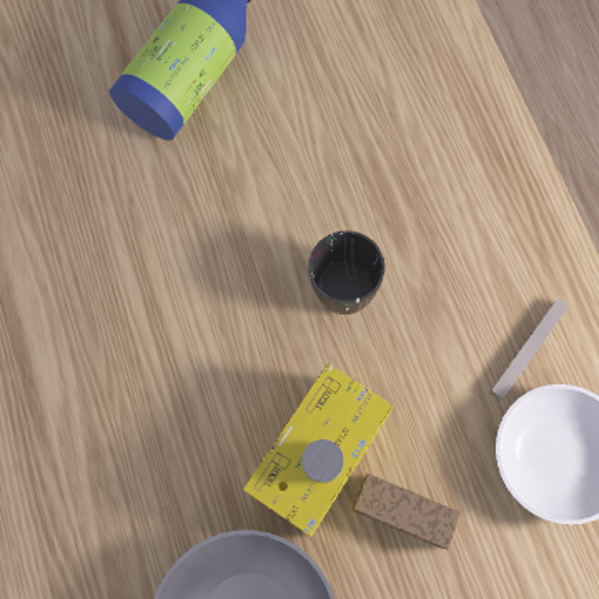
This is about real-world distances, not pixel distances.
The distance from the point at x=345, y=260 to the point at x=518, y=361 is 0.161 meters.
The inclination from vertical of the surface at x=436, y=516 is 90°.
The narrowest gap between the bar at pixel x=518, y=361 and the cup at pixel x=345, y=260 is 0.117 meters.
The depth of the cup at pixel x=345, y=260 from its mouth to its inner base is 0.050 meters.
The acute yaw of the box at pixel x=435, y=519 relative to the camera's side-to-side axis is 23°.
